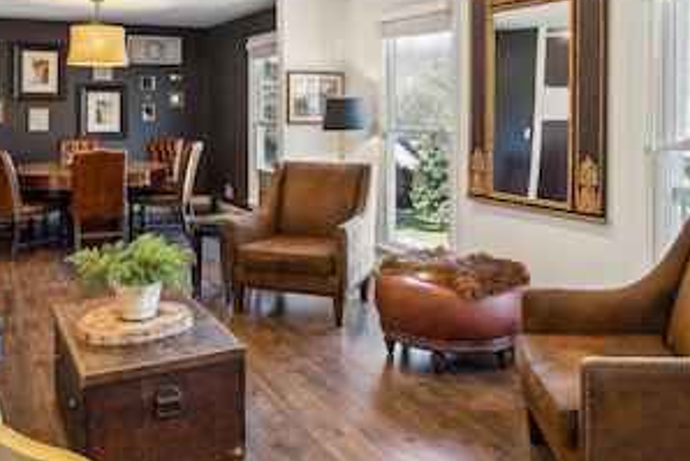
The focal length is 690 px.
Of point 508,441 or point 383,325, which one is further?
point 383,325

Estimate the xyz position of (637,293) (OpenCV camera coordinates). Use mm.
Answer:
(1134, 224, 2842)

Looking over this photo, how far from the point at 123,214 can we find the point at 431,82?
300cm

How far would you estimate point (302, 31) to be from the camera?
574 centimetres

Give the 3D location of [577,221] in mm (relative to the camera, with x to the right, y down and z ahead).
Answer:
(1277, -74, 3950)

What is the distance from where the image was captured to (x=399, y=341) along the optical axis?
367 centimetres

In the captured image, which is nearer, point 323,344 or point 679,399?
point 679,399

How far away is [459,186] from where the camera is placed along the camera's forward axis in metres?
4.84

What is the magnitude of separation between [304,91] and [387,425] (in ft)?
11.3

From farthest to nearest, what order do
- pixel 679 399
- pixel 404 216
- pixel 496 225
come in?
pixel 404 216, pixel 496 225, pixel 679 399

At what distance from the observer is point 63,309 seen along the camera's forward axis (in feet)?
9.98

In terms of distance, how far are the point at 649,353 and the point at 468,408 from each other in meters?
0.85

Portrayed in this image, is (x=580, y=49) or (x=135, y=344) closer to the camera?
(x=135, y=344)

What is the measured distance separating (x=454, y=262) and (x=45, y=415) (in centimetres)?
206

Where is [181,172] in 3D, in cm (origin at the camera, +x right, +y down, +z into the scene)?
(-165, -60, 686)

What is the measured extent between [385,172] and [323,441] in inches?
120

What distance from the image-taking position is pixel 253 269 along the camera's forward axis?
4.39 meters

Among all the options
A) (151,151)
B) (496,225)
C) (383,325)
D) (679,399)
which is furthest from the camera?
(151,151)

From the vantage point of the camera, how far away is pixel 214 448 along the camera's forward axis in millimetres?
2685

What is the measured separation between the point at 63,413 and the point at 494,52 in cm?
318

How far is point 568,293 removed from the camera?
112 inches

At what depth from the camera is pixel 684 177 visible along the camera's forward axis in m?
3.43

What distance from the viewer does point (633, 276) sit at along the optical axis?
3658mm
